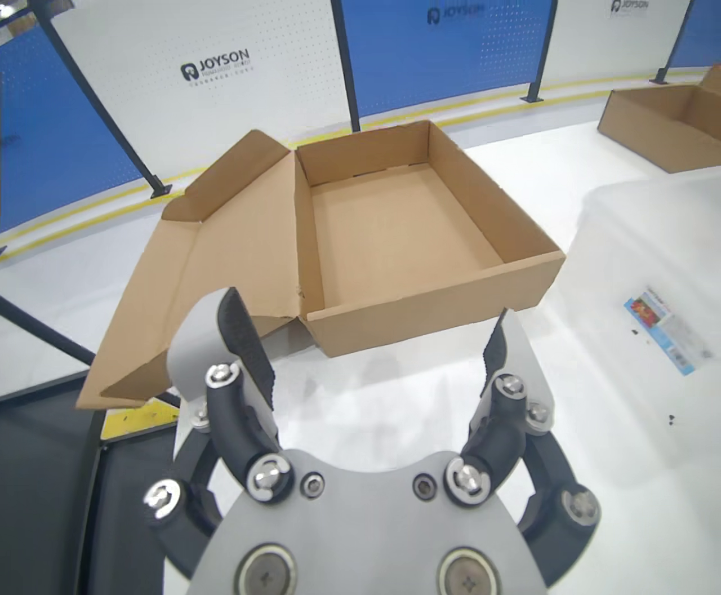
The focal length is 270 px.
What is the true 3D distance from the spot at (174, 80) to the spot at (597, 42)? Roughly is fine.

That's roughly 290 cm.

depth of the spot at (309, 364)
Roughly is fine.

That's 26 cm.

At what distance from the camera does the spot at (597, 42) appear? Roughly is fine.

Roughly 175 cm.

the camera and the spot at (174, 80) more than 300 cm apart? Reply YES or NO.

NO

